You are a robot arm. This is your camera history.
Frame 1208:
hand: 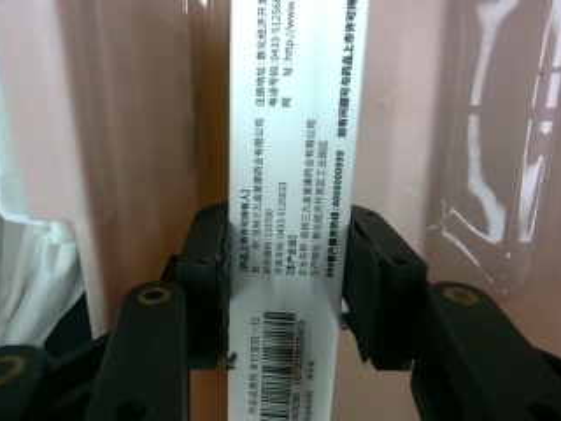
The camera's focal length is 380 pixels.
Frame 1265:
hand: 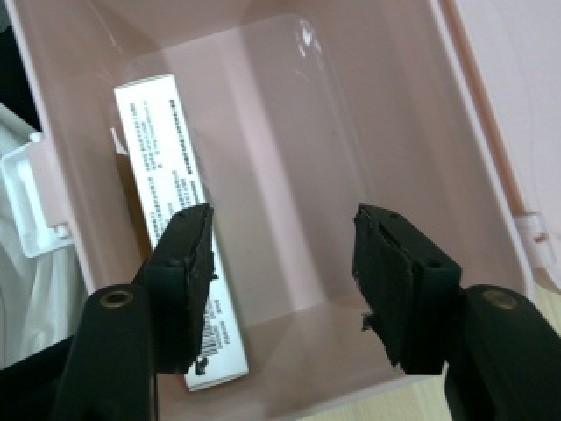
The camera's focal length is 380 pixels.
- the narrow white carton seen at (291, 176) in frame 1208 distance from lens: 80 mm
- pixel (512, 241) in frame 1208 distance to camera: 190 mm
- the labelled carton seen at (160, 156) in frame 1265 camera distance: 168 mm
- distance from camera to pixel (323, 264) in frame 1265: 267 mm
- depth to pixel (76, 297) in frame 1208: 238 mm
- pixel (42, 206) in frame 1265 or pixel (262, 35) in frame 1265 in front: Pixel (42, 206) in frame 1265
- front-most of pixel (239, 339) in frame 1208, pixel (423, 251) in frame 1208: Pixel (239, 339) in frame 1208
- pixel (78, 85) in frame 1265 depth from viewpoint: 170 mm
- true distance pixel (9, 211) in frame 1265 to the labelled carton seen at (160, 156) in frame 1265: 172 mm
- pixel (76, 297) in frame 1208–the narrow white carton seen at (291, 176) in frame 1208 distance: 218 mm
